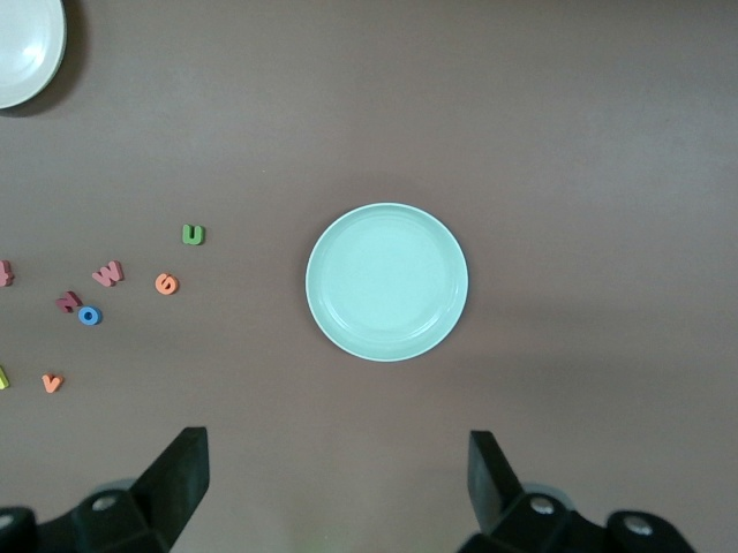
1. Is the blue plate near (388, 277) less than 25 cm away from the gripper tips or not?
No.
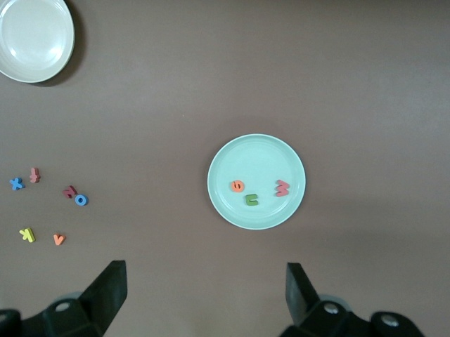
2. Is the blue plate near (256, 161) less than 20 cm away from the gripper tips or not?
No.
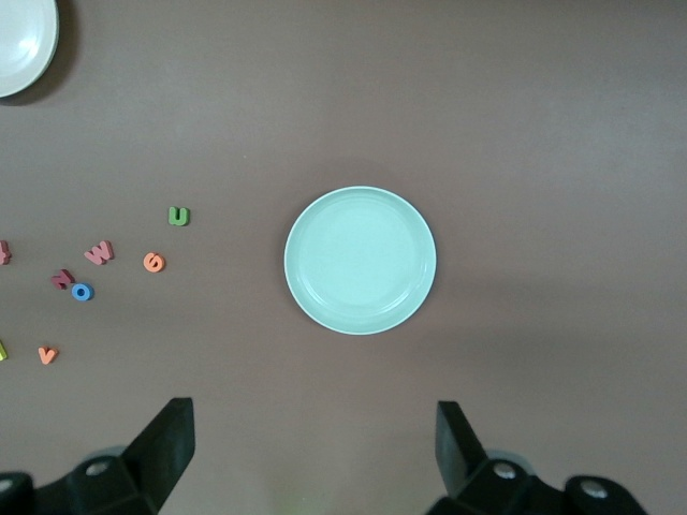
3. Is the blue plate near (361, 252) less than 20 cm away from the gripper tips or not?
No.
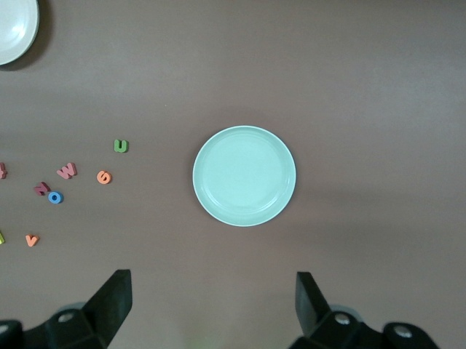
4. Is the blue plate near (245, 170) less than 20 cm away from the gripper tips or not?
No.
